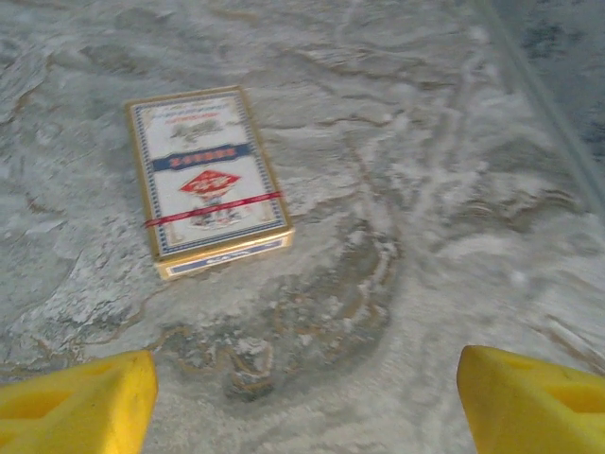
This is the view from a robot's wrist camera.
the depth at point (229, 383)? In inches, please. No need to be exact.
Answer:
6
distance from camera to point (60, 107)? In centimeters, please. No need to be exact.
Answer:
19
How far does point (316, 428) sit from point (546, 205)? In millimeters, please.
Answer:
180
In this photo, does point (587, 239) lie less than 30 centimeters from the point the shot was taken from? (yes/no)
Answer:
Yes
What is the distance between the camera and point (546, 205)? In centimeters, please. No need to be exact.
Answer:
21
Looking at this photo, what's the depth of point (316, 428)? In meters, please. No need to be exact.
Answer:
0.14
